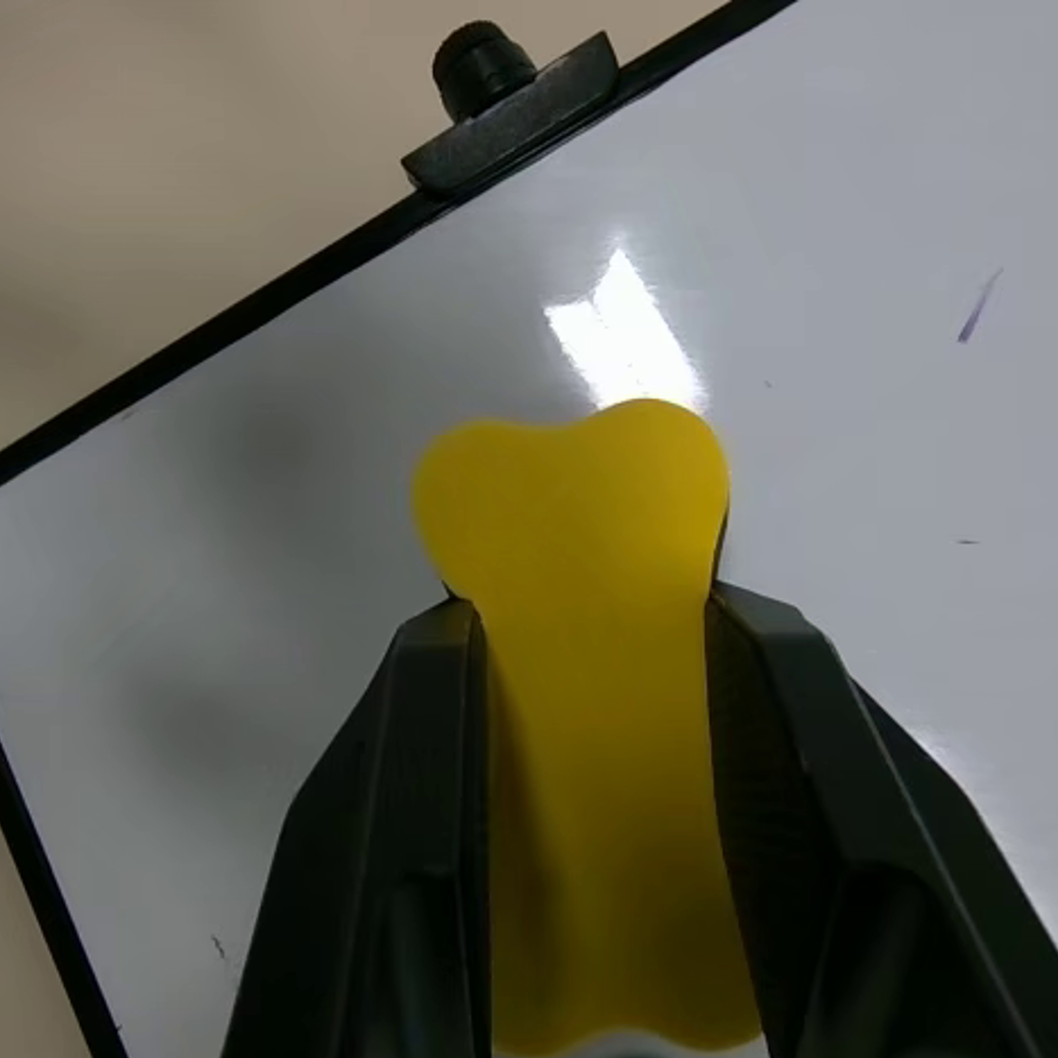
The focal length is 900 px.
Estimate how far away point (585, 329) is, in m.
0.117
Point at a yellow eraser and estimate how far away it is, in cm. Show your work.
Location: (574, 522)
Endpoints: (567, 423), (601, 1036)
Size in the image = √((601 - 567)² + (1036 - 423)²) = 614 px
Physical size ≈ 6.4 cm
Distance from the camera = focal length · physical size / size in the image = 900 · 6.4 / 614 = 9.4 cm
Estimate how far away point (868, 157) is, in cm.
11.0
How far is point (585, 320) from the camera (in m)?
0.117
